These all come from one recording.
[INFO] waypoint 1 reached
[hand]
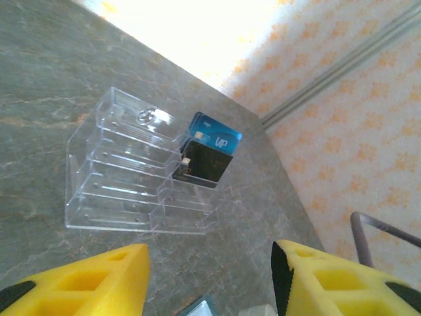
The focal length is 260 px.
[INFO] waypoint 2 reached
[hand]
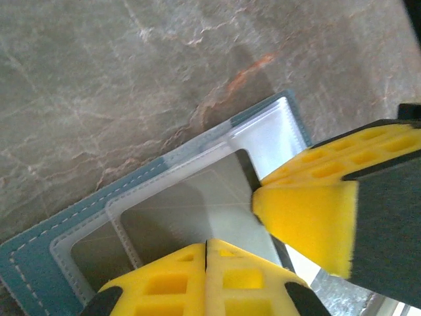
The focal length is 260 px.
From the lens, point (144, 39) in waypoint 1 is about 57 centimetres away.
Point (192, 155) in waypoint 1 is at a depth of 32 centimetres.
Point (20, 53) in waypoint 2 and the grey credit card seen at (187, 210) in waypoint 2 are 8 centimetres apart.
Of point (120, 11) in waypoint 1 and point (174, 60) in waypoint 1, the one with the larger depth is point (174, 60) in waypoint 1.
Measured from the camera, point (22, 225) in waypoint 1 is 22 centimetres away.
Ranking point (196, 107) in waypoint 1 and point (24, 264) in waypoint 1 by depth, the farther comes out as point (196, 107) in waypoint 1.
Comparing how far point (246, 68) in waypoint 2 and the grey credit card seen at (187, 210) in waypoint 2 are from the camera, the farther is point (246, 68) in waypoint 2.
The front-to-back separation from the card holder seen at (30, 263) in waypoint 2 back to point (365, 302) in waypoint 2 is 12 centimetres.
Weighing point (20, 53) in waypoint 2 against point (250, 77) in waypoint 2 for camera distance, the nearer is point (20, 53) in waypoint 2.
